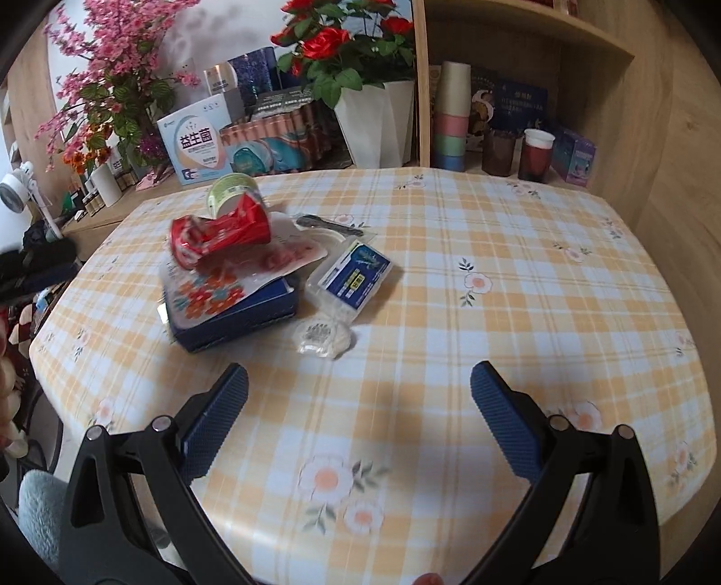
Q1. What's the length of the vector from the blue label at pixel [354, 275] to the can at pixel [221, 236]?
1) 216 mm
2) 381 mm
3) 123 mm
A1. 3

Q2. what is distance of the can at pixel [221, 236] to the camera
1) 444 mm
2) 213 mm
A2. 2

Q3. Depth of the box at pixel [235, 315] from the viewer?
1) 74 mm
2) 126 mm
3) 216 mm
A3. 3

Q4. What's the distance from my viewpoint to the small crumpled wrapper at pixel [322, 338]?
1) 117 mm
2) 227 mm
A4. 2

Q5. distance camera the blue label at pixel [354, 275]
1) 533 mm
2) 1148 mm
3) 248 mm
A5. 3

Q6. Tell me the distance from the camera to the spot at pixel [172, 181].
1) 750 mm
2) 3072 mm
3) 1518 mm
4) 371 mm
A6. 1

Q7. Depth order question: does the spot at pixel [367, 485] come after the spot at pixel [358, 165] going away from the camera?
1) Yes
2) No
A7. 2

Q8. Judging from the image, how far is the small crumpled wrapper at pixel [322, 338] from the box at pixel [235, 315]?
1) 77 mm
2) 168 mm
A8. 1

